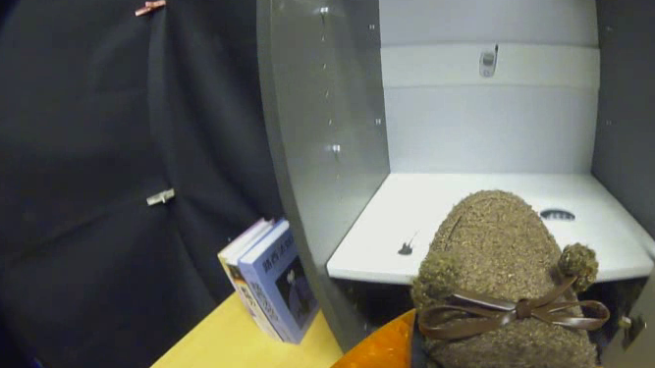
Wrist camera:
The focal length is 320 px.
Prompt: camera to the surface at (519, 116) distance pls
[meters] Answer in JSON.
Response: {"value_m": 0.423}

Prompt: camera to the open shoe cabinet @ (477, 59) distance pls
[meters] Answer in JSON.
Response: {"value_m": 0.415}

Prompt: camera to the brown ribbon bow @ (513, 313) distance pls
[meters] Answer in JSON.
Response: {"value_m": 0.096}

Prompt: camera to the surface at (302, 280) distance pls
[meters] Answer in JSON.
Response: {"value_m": 0.587}

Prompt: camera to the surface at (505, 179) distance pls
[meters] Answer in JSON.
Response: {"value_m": 0.448}

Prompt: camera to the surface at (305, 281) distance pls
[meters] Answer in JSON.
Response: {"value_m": 0.598}

